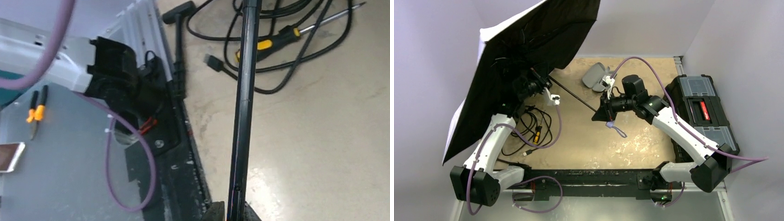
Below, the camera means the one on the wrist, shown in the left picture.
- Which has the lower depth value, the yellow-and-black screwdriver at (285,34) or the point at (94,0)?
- Of the point at (94,0) and the yellow-and-black screwdriver at (285,34), the one nearer the lens is the yellow-and-black screwdriver at (285,34).
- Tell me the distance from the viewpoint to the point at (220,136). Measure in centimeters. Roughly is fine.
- Relative to the camera, the point at (220,136) sits at a depth of 47 centimeters.
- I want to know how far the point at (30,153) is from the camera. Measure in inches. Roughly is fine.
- The camera sees the point at (30,153) at a depth of 30 inches.
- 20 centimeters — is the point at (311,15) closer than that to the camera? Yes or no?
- No
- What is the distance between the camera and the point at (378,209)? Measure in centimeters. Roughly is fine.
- Along the camera's viewing axis, the point at (378,209) is 30 centimeters out.
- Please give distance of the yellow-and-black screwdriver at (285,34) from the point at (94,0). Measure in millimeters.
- The estimated distance from the point at (94,0) to the yellow-and-black screwdriver at (285,34) is 460 millimeters.
